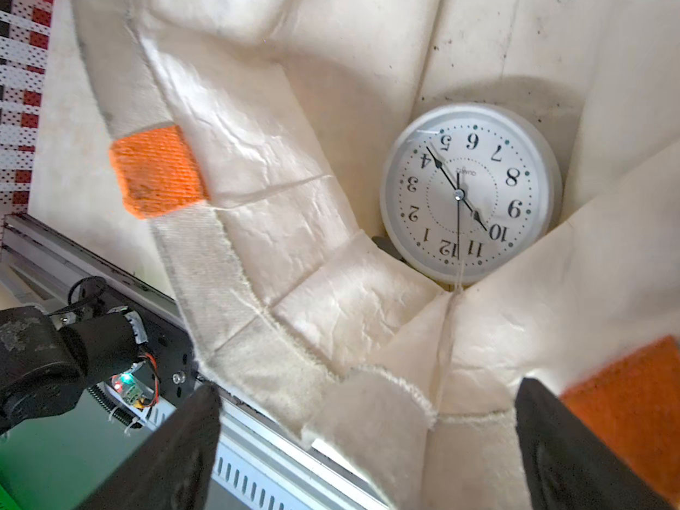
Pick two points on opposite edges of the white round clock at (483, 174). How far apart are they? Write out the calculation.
True size ≈ 10.7 cm
Edges: (392, 242), (539, 133)
Apparent size = √((539 − 392)² + (242 − 133)²) = 183 px
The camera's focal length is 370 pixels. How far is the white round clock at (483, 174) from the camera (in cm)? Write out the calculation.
Distance = focal length × true size ÷ apparent size = 370 × 10.7 ÷ 183 = 21.6 cm
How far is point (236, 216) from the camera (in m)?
0.181
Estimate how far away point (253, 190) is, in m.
0.191
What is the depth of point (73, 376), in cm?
33.0
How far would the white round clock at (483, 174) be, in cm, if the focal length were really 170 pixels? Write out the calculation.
Distance = focal length × true size ÷ apparent size = 170 × 10.7 ÷ 183 = 9.9 cm
